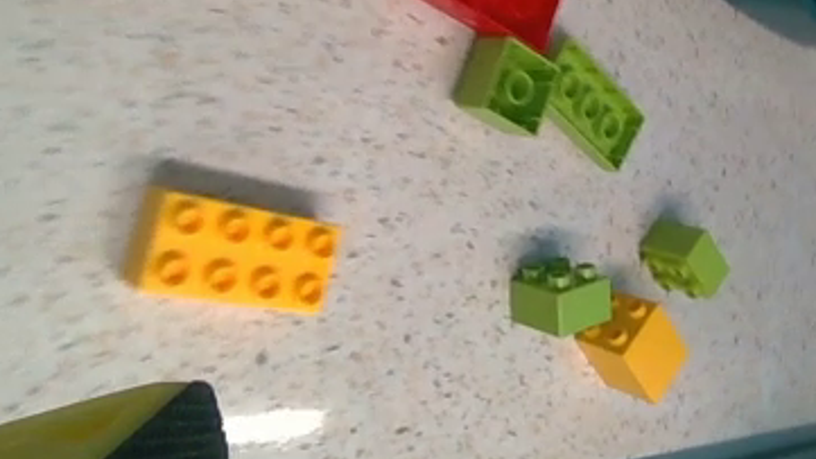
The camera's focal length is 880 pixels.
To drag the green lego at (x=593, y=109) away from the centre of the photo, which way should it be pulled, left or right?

Right

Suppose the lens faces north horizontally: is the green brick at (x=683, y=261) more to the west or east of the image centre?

East

